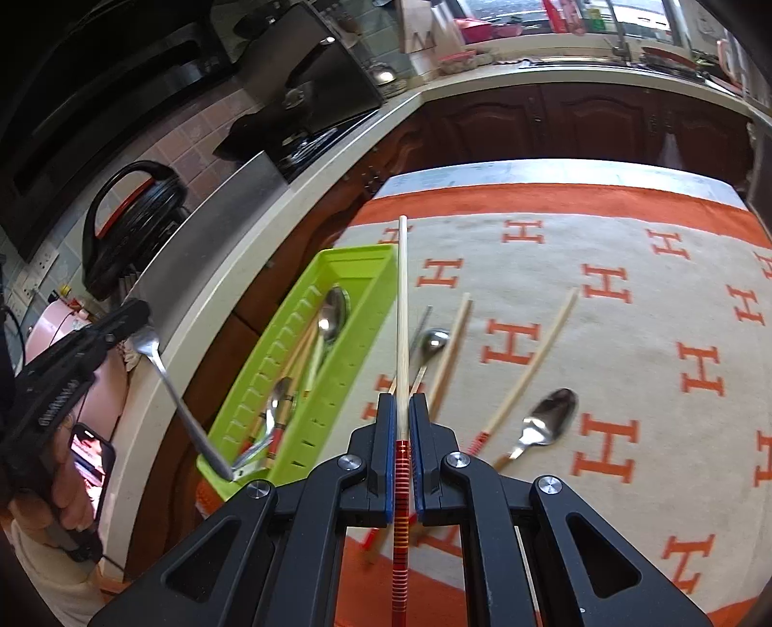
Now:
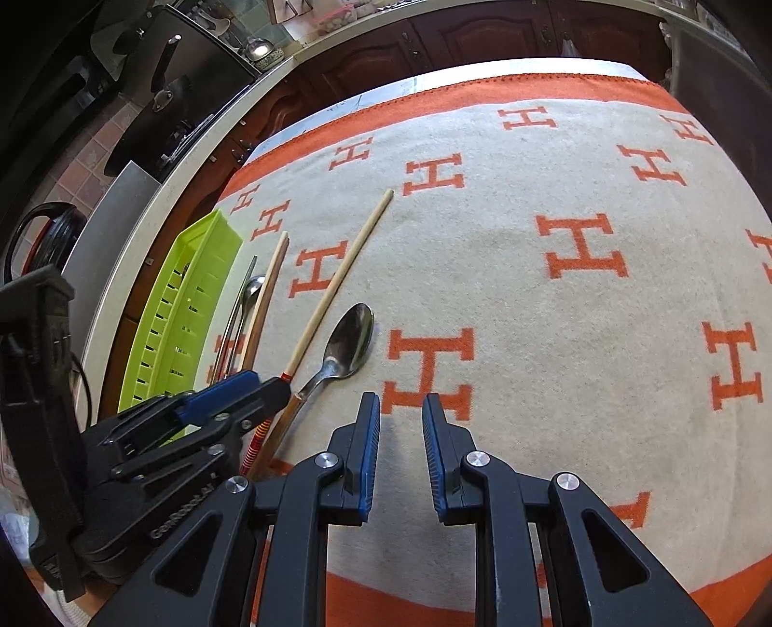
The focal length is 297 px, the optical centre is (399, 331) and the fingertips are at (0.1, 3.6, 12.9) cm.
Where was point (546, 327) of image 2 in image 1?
[678, 426]
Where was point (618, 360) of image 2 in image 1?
[712, 451]
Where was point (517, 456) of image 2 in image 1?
[653, 508]
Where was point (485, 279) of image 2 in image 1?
[646, 386]
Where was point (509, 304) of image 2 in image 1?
[659, 407]
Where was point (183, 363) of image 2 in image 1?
[337, 392]
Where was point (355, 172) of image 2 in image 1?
[533, 255]
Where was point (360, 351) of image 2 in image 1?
[563, 426]
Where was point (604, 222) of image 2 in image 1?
[715, 353]
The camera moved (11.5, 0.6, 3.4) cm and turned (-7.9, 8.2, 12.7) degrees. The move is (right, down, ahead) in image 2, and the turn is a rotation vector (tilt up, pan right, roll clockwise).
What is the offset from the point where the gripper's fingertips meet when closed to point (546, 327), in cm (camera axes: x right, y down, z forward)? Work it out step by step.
In image 1: (678, 426)
Lens distortion: too large to triangulate
Estimated depth ≈ 13.0 cm
Right of the camera ≈ 7.0 cm
Down from the camera ≈ -0.2 cm
Offset = (right, down, depth) − fingertips = (7.0, -0.2, 13.0) − (0.1, 3.6, 12.9) = (6.9, -3.8, 0.1) cm
Between the fingers? no
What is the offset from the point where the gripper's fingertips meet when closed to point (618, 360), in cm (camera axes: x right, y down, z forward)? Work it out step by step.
In image 1: (712, 451)
Lens distortion: too large to triangulate
Estimated depth ≈ 10.9 cm
Right of the camera ≈ 10.1 cm
Down from the camera ≈ 1.3 cm
Offset = (right, down, depth) − fingertips = (10.1, 1.3, 10.9) − (0.1, 3.6, 12.9) = (10.0, -2.3, -2.0) cm
Between the fingers? no
